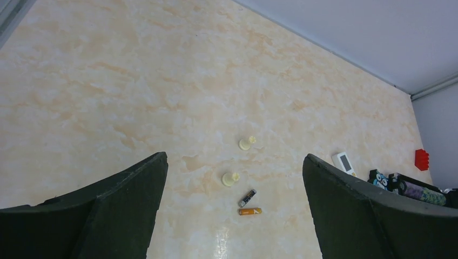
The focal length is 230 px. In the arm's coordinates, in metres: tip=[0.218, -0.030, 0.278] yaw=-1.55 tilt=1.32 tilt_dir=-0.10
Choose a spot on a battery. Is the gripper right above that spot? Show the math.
Battery: at (251, 192)
Where the gripper would land: (160, 204)
Offset right in the picture ≈ 0.164 m
Offset up in the picture ≈ 0.031 m
Picture right, in the arm's axes = (cos(yaw), sin(yaw)) = (cos(-1.55), sin(-1.55)) = (0.021, -1.000)
Picture up, in the arm's axes = (-sin(yaw), cos(yaw)) = (1.000, 0.021)
Move = offset right * picture right + offset up * picture up = 0.164 * (0.021, -1.000) + 0.031 * (1.000, 0.021) = (0.034, -0.163) m
New position = tip + move = (0.218, -0.030) + (0.034, -0.163) = (0.252, -0.193) m
Distance to move = sqrt(0.034^2 + (-0.163)^2) = 0.167 m
Lined up (within 0.02 m)? 0.167 >= 0.02, so no
